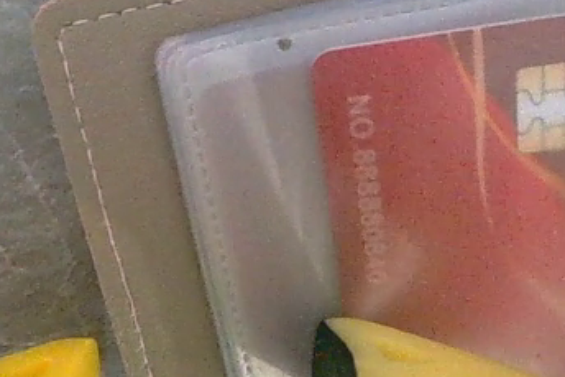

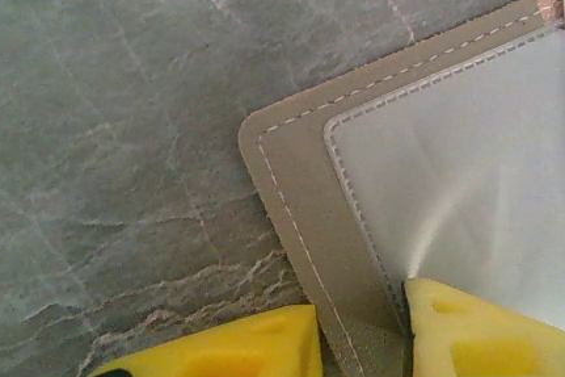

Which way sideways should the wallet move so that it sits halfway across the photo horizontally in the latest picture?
left
